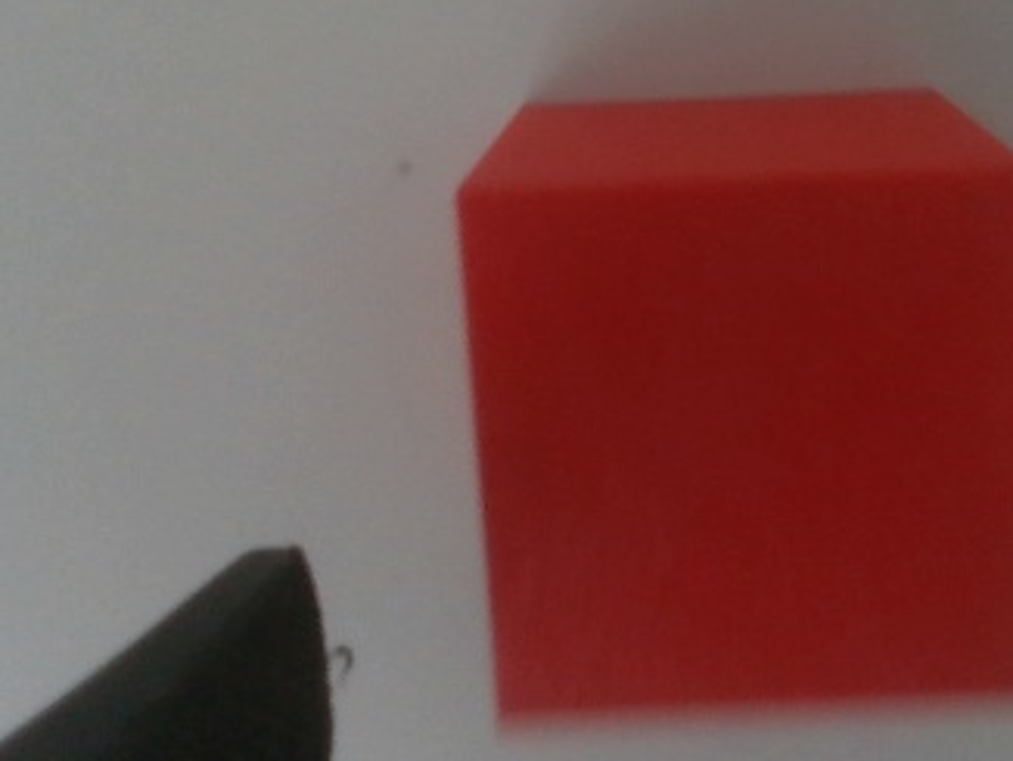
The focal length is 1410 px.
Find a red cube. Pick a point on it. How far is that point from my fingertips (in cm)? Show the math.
Where the fingertips would meet: pixel (767, 643), depth ~ 11.9 cm
Red cube: pixel (753, 256), depth ~ 12.1 cm
Ahead = object depth - fingertip depth = 12.1 - 11.9 = 0.2 cm
Right of the fingertips ~ -0.1 cm
Down from the fingertips ~ -3.3 cm
Distance = sqrt(ahead**2 + right**2 + down**2) = sqrt(0.2**2 + (-0.1)**2 + (-3.3)**2) = 3.3 cm
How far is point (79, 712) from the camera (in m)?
0.090
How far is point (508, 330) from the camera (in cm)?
12.2
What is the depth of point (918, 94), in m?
0.162
